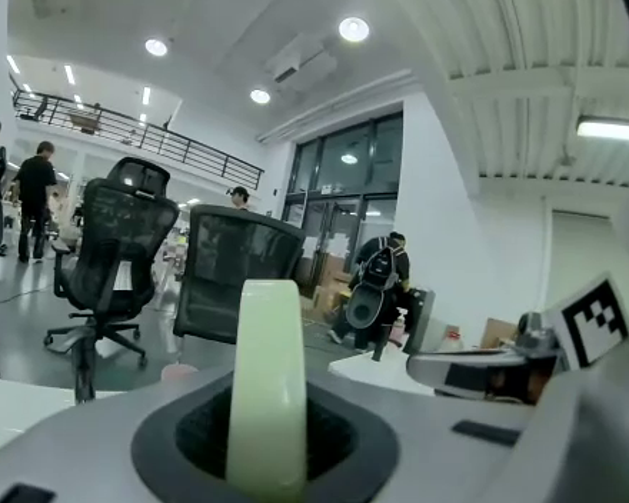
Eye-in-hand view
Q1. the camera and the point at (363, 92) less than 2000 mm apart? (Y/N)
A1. N

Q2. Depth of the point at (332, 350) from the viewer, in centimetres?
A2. 229.0 cm

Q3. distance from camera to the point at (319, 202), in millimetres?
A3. 5681 mm

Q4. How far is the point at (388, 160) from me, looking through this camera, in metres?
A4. 4.631 m

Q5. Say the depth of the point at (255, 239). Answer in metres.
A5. 0.847 m

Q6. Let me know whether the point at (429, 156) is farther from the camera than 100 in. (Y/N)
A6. Y

